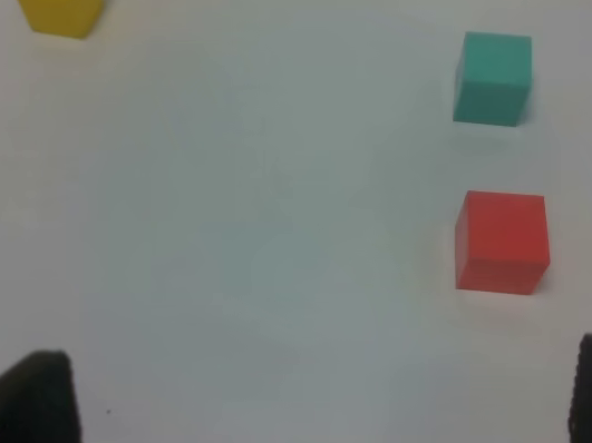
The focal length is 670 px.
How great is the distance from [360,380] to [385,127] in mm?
162

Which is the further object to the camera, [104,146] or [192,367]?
[104,146]

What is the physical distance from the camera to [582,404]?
4.59 inches

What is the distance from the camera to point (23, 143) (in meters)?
0.415

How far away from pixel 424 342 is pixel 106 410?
15.8 centimetres

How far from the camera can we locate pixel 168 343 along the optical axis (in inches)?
13.45

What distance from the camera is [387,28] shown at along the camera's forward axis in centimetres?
46.3

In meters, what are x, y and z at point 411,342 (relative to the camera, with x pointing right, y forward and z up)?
(0.058, 0.340, -0.061)

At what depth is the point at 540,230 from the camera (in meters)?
0.338

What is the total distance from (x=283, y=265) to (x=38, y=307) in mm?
130

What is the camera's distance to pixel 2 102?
17.08 inches

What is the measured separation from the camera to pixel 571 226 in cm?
37.4

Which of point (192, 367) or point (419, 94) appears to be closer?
point (192, 367)

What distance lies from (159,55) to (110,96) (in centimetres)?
4.6

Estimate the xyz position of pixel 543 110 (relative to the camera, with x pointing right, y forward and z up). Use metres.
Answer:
(0.154, 0.420, 0.069)

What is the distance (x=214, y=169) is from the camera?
0.401m

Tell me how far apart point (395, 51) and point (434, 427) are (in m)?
0.249

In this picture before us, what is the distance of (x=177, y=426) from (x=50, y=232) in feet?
0.448

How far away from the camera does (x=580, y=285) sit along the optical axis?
35.5cm

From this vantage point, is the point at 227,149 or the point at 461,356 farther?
the point at 227,149

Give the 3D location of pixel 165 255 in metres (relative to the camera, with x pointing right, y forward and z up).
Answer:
(-0.072, 0.370, -0.019)
